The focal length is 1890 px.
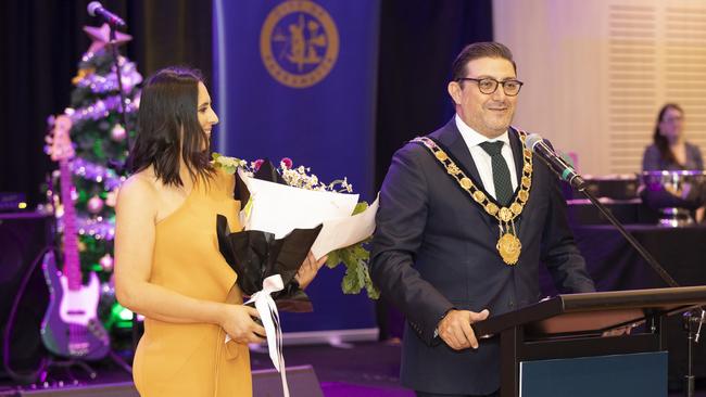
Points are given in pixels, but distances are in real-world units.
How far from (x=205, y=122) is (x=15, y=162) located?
7.46 m

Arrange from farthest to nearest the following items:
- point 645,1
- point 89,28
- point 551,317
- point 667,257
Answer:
point 645,1 → point 89,28 → point 667,257 → point 551,317

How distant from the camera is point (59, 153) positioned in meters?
10.6

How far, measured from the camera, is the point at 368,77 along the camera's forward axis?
12546 mm

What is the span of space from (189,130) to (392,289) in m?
0.63

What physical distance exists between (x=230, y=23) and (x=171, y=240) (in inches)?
296

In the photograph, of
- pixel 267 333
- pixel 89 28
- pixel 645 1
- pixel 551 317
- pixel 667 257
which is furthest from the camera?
pixel 645 1

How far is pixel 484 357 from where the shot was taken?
15.4ft

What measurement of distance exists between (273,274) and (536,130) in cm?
1000

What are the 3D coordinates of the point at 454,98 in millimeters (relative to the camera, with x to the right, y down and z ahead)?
(274, -271, 5105)

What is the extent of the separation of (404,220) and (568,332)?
0.76 m

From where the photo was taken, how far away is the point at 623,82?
14.7m

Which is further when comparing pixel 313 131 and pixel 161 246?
pixel 313 131

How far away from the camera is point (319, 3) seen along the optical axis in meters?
12.2

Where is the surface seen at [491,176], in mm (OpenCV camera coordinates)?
(363, -58, 4957)

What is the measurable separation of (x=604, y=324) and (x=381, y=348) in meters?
8.38

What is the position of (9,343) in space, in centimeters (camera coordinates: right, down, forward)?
(-192, 81, 1056)

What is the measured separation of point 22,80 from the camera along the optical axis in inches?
467

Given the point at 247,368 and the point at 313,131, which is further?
the point at 313,131

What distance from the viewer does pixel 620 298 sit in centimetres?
374

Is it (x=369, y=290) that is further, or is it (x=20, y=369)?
(x=20, y=369)

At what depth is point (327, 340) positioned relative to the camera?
41.4 ft

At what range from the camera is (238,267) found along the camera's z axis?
453cm
